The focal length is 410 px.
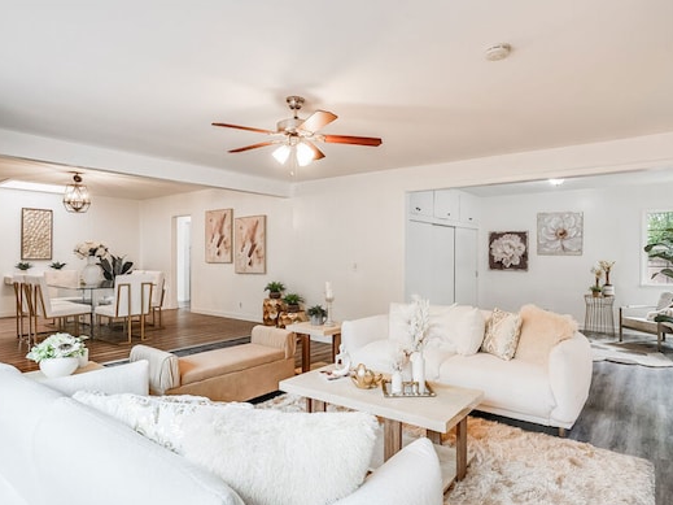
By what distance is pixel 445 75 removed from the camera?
268cm

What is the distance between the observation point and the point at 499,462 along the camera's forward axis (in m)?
2.41

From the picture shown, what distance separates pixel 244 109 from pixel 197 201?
5.76 meters

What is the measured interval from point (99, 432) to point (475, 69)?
2638 mm

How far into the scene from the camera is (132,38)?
7.68 feet

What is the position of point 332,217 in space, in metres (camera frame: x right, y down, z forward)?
(-0.04, -0.53, 6.36)

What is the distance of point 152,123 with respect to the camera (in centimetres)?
387

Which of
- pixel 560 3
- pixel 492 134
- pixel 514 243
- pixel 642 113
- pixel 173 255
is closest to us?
pixel 560 3

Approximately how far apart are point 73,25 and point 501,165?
4.17 meters

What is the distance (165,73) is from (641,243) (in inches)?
277

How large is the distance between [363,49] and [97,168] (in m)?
3.71

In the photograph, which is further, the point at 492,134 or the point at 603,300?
the point at 603,300

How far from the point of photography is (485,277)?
793cm

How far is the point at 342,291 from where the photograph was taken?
20.5 ft

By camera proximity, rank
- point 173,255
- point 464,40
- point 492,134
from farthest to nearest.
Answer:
1. point 173,255
2. point 492,134
3. point 464,40

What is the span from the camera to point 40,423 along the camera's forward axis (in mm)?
1266

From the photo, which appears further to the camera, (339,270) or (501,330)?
(339,270)

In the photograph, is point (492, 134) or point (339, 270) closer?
point (492, 134)

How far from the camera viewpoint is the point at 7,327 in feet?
23.4

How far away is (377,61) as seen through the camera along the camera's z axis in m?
2.52

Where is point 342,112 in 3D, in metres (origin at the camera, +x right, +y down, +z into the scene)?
(0.06, -1.16, 3.43)

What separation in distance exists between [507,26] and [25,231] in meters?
9.37

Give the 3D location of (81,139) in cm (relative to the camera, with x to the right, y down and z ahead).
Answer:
(-260, -115, 445)
